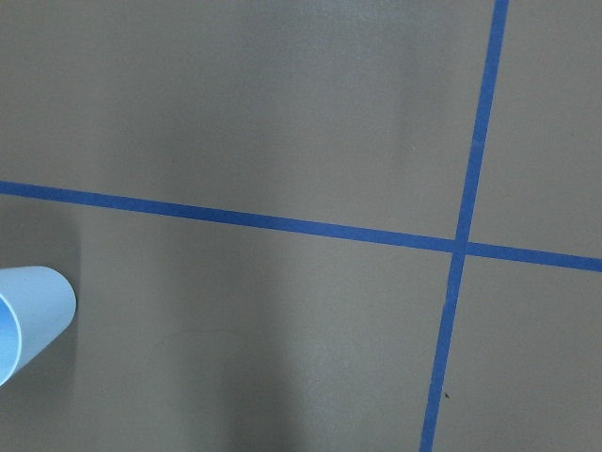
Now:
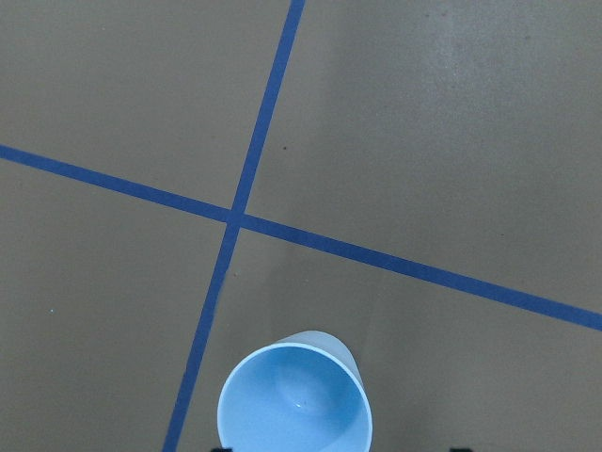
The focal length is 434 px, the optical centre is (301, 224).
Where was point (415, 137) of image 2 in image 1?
[88, 86]
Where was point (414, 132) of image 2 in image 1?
[86, 82]
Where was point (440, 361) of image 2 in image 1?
[141, 272]
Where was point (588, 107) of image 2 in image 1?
[222, 43]
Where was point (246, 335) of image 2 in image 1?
out of view
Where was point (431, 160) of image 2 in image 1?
[104, 105]
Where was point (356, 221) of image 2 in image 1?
[52, 167]
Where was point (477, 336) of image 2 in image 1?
[166, 248]
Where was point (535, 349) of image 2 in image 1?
[211, 250]
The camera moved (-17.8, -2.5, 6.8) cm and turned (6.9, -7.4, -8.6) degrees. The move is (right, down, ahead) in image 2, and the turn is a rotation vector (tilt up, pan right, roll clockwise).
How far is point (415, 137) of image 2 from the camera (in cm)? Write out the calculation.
Match in image 1: (88, 86)
Lens distortion: small
Without the rotation = (88, 86) rotated by (-6.9, 7.4, 8.6) degrees = (176, 123)
Shift in x = 176 − 415 = -239 px
Pixels from centre = 176 − 301 = -125 px
Depth = (focal length × move right − pixels from centre × move ahead) ÷ shift = (434 × (-17.8) − (-125) × 6.8) ÷ (-239) = (-7725.2 − (-850)) ÷ (-239) = -6875.2 ÷ (-239) = 28.8 cm
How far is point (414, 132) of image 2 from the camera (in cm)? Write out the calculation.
Match in image 1: (86, 82)
Lens distortion: small
Without the rotation = (86, 82) rotated by (-6.9, 7.4, 8.6) degrees = (175, 120)
Shift in x = 175 − 414 = -239 px
Pixels from centre = 175 − 301 = -126 px
Depth = (focal length × move right − pixels from centre × move ahead) ÷ shift = (434 × (-17.8) − (-126) × 6.8) ÷ (-239) = (-7725.2 − (-856.8)) ÷ (-239) = -6868.4 ÷ (-239) = 28.7 cm
